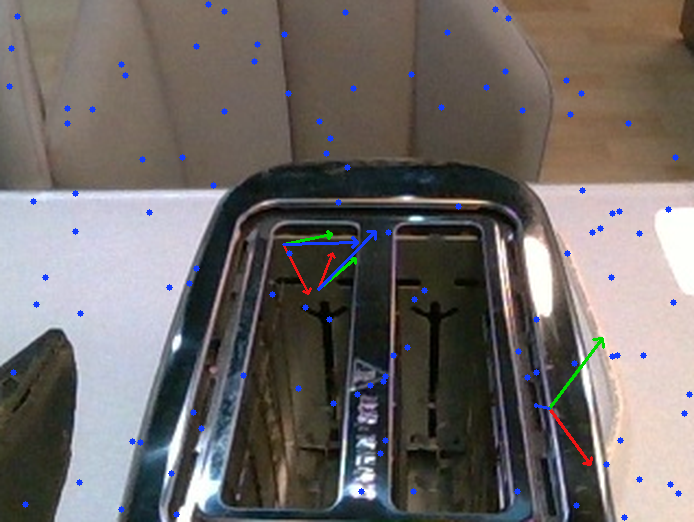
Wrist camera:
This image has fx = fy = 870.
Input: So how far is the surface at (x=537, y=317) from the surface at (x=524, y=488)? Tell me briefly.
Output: Best guess: 7.7 cm.
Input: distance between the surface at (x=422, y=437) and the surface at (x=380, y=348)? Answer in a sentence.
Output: It's about 15.4 cm.
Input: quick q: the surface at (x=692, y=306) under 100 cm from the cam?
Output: yes
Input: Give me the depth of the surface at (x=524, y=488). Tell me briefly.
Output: Depth: 26.8 cm.
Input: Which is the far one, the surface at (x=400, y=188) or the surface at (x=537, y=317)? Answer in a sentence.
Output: My answer is the surface at (x=400, y=188).
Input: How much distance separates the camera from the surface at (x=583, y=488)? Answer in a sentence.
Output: The depth is 26.7 cm.
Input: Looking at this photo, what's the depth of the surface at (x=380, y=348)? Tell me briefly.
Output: Around 31.3 cm.
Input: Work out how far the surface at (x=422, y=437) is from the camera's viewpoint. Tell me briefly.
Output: About 45.3 cm from the camera.
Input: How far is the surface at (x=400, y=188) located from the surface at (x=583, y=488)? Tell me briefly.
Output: Straight line: 16.0 cm.
